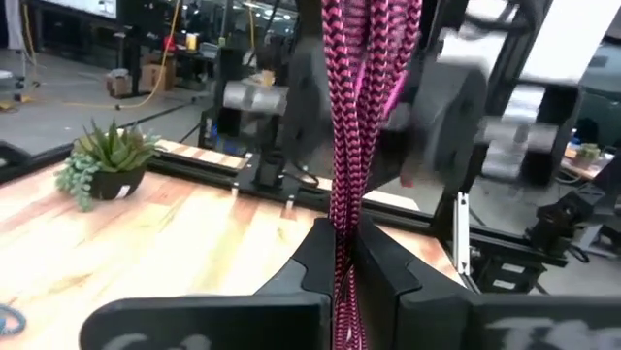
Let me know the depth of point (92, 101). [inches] 131.5 inches
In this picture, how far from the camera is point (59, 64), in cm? 412.6 centimeters
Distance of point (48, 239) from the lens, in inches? 14.7 inches
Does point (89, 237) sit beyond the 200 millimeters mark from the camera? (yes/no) yes
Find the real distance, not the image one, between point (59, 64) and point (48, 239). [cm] 508.7 centimeters
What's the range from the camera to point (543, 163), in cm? 15.8 centimeters
